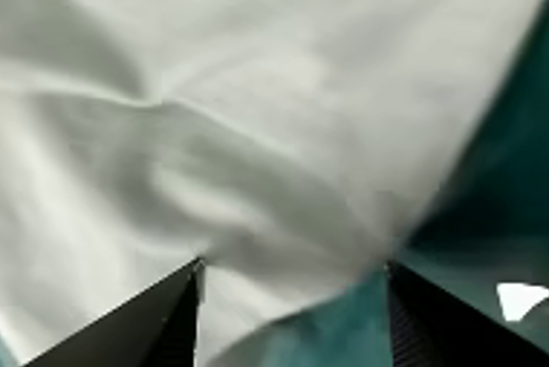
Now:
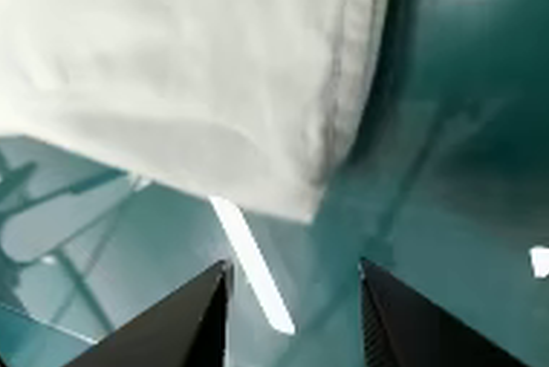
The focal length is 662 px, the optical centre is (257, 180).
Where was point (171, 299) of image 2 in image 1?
on the gripper
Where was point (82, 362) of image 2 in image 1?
on the gripper
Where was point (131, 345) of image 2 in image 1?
on the gripper
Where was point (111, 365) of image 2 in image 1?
on the gripper
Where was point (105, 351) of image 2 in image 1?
on the gripper
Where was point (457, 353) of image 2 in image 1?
on the gripper
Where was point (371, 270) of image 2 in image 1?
on the gripper
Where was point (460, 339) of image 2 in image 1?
on the gripper
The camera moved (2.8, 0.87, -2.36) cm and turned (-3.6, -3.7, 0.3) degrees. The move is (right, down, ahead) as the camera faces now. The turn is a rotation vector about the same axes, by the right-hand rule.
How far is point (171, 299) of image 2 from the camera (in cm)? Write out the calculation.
In image 1: it moves with the camera, so can't triangulate
Estimated depth ≈ 14.1 cm
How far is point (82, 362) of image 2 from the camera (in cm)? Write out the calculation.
In image 1: it moves with the camera, so can't triangulate
Estimated depth ≈ 11.3 cm
